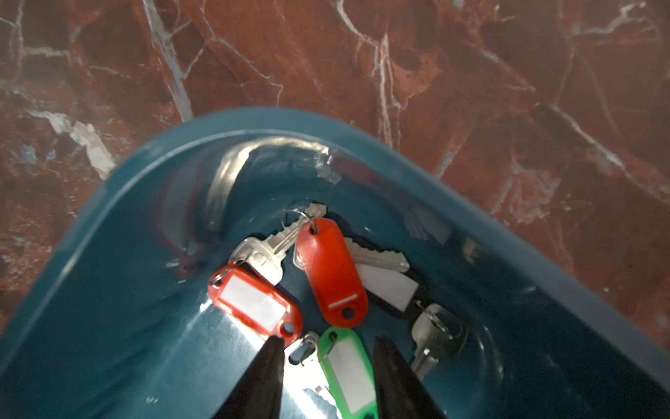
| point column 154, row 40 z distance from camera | 121 mm. |
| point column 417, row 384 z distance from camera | 68 mm. |
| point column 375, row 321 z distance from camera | 111 mm. |
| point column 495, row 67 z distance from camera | 112 mm. |
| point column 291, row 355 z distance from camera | 113 mm. |
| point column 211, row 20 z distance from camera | 120 mm. |
